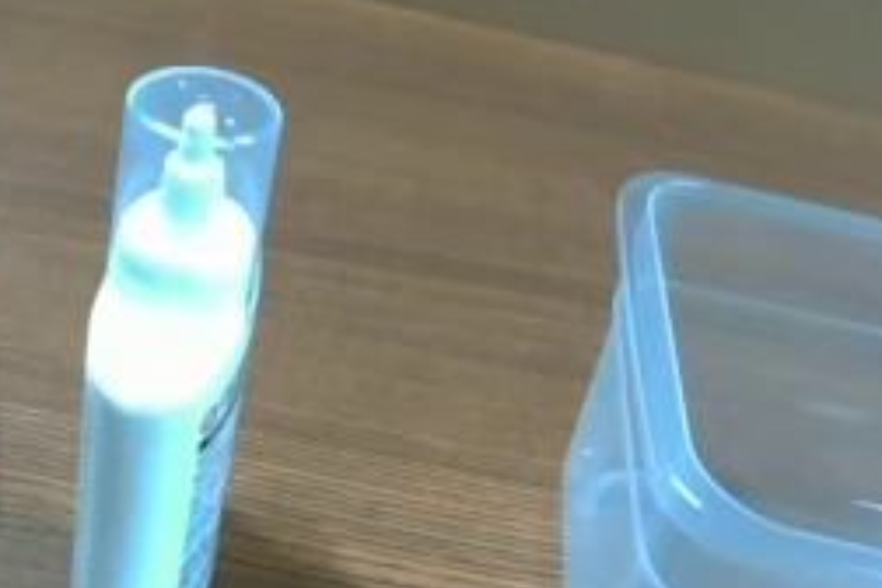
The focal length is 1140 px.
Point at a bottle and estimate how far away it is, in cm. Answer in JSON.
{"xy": [173, 309], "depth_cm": 21.2}
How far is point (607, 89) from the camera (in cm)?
58.0
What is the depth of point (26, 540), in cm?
28.3
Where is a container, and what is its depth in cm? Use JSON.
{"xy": [859, 365], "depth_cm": 32.9}
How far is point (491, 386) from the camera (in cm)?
36.9
